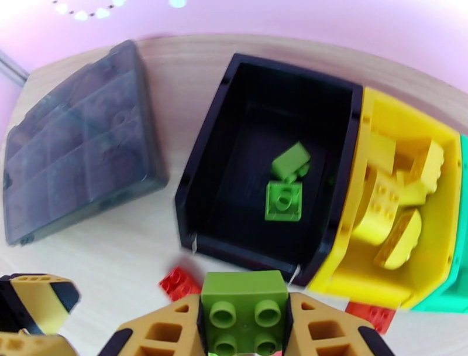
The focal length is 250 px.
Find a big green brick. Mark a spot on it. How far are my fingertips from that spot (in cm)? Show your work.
Where the fingertips would meet: pixel (246, 306), depth ≈ 9.0 cm
Big green brick: pixel (291, 163), depth ≈ 21.9 cm
Ahead = object depth - fingertip depth = 21.9 - 9.0 = 12.9 cm
Right of the fingertips ≈ 4.3 cm
Down from the fingertips ≈ -6.7 cm
Straight-line distance = √(ahead² + right² + down²) = √(12.9² + 4.3² + (-6.7)²) = 15.2 cm
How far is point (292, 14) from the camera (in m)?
0.247
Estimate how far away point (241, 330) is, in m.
0.080
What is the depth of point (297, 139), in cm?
25.5
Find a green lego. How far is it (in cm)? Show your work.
Pixel: (283, 206)
Edge pixels: (283, 221), (284, 183)
Size in pixels = √((284 - 283)² + (221 - 183)²) = 38 px
Real size ≈ 3.5 cm
Distance from the camera = focal length · real size / size in pixels = 250 · 3.5 / 38 = 23.0 cm
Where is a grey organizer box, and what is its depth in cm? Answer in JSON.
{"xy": [83, 152], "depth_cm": 22.1}
